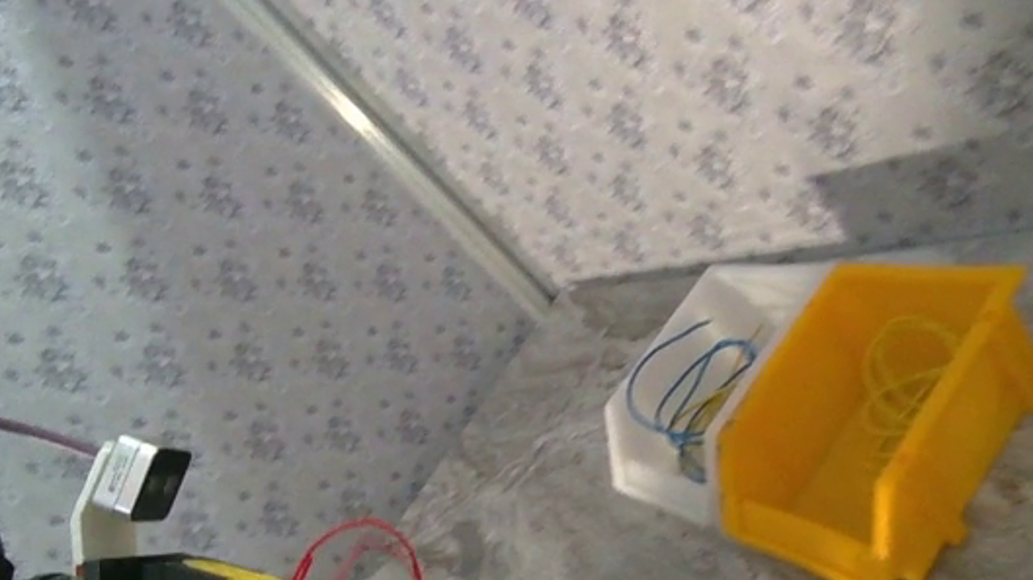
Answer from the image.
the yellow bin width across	13.2 cm
